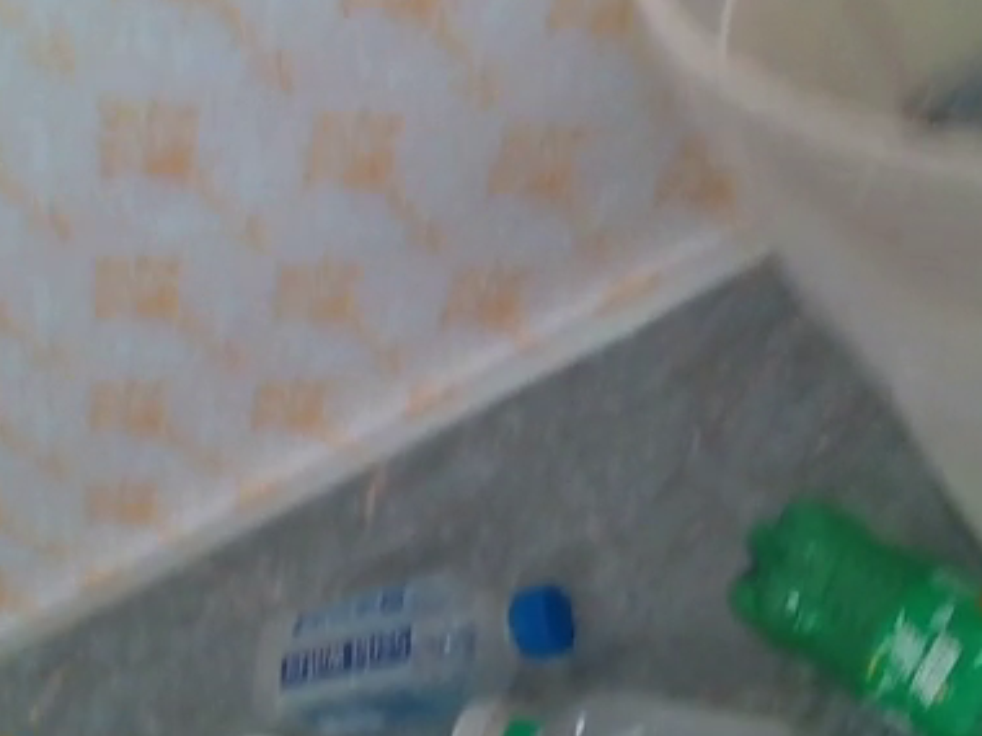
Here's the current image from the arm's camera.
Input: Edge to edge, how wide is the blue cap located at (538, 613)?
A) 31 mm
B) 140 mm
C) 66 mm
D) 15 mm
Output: A) 31 mm
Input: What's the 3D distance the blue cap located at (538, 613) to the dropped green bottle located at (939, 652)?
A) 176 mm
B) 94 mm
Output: A) 176 mm
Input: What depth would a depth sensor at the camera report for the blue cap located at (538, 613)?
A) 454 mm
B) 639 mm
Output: A) 454 mm
